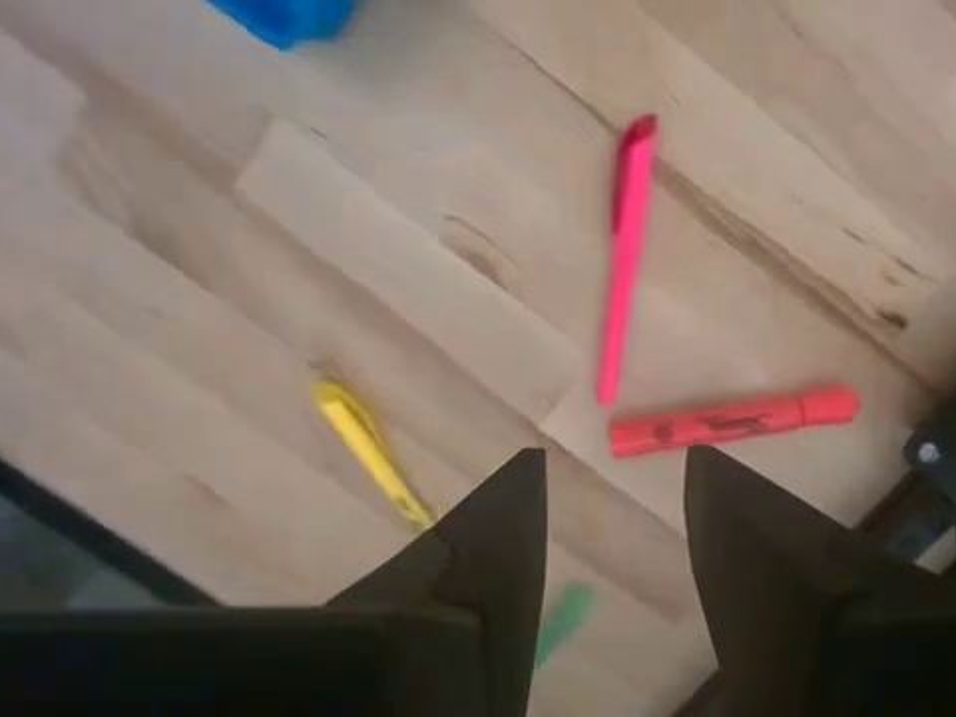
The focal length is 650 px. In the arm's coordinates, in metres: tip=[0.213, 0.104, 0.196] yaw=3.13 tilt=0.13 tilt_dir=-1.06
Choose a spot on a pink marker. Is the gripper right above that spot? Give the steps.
Pink marker: pixel (622, 259)
Going straight down, the gripper lands at: (610, 296)
Error right in the picture ~ 0.006 m
Error up in the picture ~ 0.018 m
Picture right, in the arm's axes = (cos(yaw), sin(yaw)) = (cos(3.13), sin(3.13)) = (-1.000, 0.012)
Picture up, in the arm's axes = (-sin(yaw), cos(yaw)) = (-0.012, -1.000)
Move = error right * picture right + error up * picture up = 0.006 * (-1.000, 0.012) + 0.018 * (-0.012, -1.000) = (-0.006, -0.018) m
Target = tip + move = (0.213, 0.104) + (-0.006, -0.018) = (0.207, 0.086) m
Distance to move = sqrt((-0.006)**2 + (-0.018)**2) = 0.019 m
Lined up (within 0.02 m)? 0.019 < 0.02, so yes
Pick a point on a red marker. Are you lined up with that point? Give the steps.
Red marker: pixel (735, 421)
Going straight down, the gripper lands at: (610, 296)
Error right in the picture ~ 0.062 m
Error up in the picture ~ -0.057 m
Picture right, in the arm's axes = (cos(yaw), sin(yaw)) = (cos(3.13), sin(3.13)) = (-1.000, 0.012)
Picture up, in the arm's axes = (-sin(yaw), cos(yaw)) = (-0.012, -1.000)
Move = error right * picture right + error up * picture up = 0.062 * (-1.000, 0.012) + (-0.057) * (-0.012, -1.000) = (-0.061, 0.058) m
Target = tip + move = (0.213, 0.104) + (-0.061, 0.058) = (0.152, 0.162) m
Distance to move = sqrt((-0.061)**2 + 0.058**2) = 0.084 m
Lined up (within 0.02 m)? 0.084 >= 0.02, so no
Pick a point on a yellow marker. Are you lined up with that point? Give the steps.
Yellow marker: pixel (369, 449)
Going straight down, the gripper lands at: (610, 296)
Error right in the picture ~ -0.120 m
Error up in the picture ~ -0.078 m
Picture right, in the arm's axes = (cos(yaw), sin(yaw)) = (cos(3.13), sin(3.13)) = (-1.000, 0.012)
Picture up, in the arm's axes = (-sin(yaw), cos(yaw)) = (-0.012, -1.000)
Move = error right * picture right + error up * picture up = -0.120 * (-1.000, 0.012) + (-0.078) * (-0.012, -1.000) = (0.121, 0.077) m
Target = tip + move = (0.213, 0.104) + (0.121, 0.077) = (0.334, 0.181) m
Distance to move = sqrt(0.121**2 + 0.077**2) = 0.143 m
Lined up (within 0.02 m)? 0.143 >= 0.02, so no
